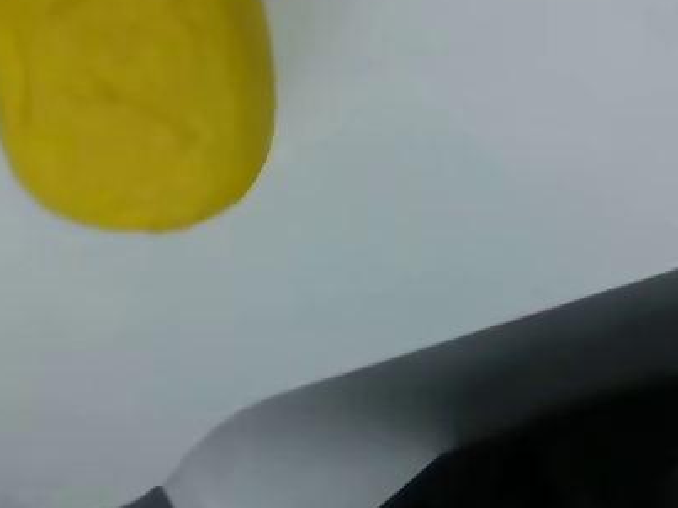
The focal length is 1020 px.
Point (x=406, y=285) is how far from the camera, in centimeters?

30.1 cm.

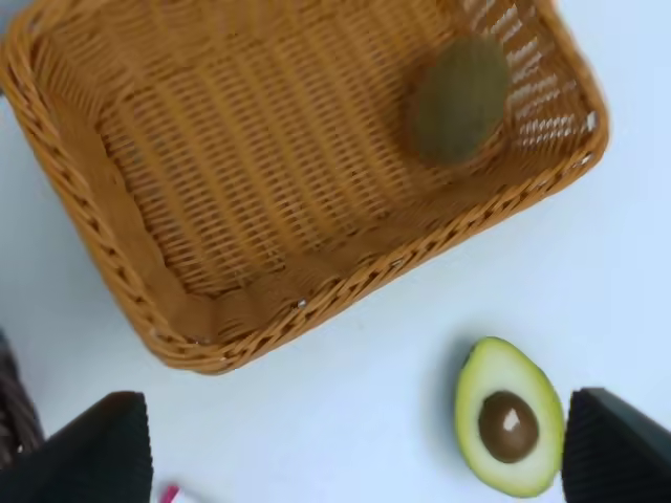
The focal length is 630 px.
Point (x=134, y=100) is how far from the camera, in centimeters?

35.8 cm.

